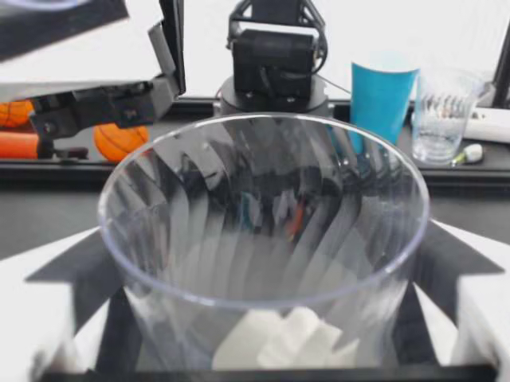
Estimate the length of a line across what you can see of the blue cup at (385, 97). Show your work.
Real span ≈ 7.0 cm
Edges: (352, 88), (408, 104)
Span in pixels = √((408 - 352)² + (104 - 88)²) = 58 px
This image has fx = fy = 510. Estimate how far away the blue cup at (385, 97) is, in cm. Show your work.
Depth = focal length × real span / span in pixels = 510 × 7.0 / 58 = 61.6 cm
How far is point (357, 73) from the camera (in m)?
0.608
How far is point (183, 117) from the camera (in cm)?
71.0
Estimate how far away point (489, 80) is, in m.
0.718
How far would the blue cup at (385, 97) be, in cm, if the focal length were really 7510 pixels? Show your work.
Depth = focal length × real span / span in pixels = 7510 × 7.0 / 58 = 906.4 cm
